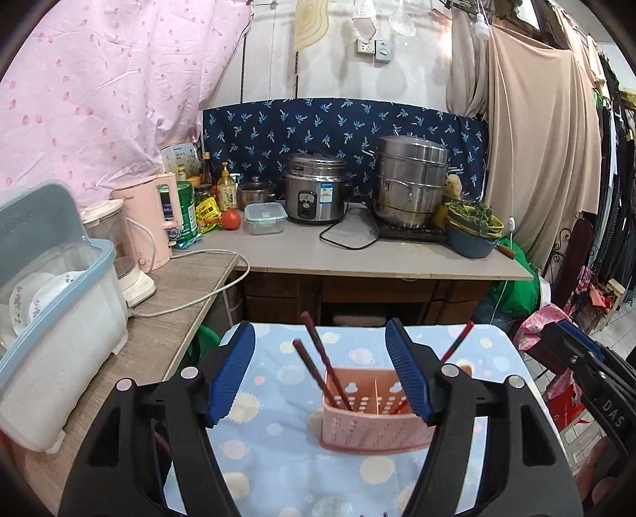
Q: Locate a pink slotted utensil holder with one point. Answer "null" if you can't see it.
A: (374,418)
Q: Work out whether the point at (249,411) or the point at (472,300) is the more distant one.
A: The point at (472,300)
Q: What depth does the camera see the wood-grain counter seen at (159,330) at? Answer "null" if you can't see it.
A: About 38.6 centimetres
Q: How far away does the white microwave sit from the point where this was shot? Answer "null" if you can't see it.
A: null
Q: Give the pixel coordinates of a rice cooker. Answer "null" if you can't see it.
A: (316,191)
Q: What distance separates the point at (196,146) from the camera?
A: About 104.2 centimetres
